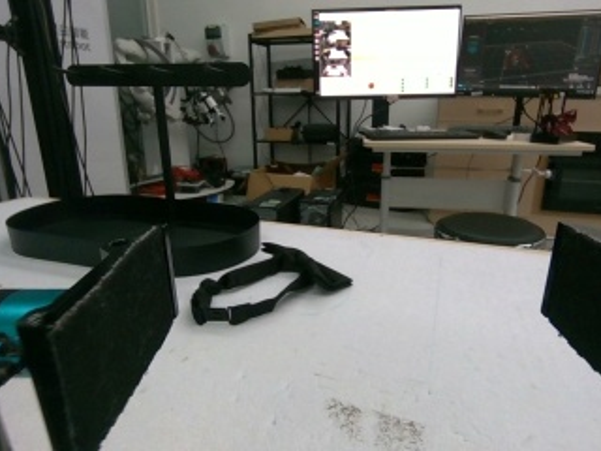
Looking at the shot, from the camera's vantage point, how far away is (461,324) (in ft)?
0.965

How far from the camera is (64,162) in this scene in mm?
1410

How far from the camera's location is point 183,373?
24.8cm

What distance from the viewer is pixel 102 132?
245.6 centimetres

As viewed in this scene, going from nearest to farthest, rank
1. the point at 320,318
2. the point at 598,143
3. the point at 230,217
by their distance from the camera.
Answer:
the point at 320,318
the point at 230,217
the point at 598,143

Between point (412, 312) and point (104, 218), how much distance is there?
0.436 m

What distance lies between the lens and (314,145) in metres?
3.441

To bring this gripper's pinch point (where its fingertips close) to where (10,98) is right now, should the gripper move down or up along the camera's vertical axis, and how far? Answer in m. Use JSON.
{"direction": "up", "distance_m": 0.409}

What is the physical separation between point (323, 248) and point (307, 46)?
3.280 m

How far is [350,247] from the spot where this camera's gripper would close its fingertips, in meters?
0.341

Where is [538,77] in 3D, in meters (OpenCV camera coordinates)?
(0.997, -0.619, 1.664)

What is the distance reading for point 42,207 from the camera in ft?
1.717

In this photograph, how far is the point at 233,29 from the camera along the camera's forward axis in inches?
138.61

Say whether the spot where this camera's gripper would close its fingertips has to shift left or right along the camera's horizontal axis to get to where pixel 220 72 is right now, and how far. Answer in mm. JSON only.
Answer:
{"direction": "left", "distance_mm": 95}

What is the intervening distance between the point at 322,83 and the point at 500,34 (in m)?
0.782

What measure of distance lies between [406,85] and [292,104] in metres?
1.950

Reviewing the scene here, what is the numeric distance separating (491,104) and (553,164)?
0.522 metres

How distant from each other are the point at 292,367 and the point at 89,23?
2.553m

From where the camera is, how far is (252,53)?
3.534 metres

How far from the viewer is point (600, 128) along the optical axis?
87.81 inches

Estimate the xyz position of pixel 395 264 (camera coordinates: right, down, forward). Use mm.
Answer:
(94, 38, 402)

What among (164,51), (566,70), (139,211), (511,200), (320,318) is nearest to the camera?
(320,318)

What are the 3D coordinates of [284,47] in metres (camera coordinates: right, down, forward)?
(-0.131, -1.500, 3.444)

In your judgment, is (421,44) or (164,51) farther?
(164,51)

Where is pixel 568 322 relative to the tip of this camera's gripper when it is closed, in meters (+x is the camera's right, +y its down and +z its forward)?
(0.045, 0.015, -0.027)

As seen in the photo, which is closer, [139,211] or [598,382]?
[598,382]

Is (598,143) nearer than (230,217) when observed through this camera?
No
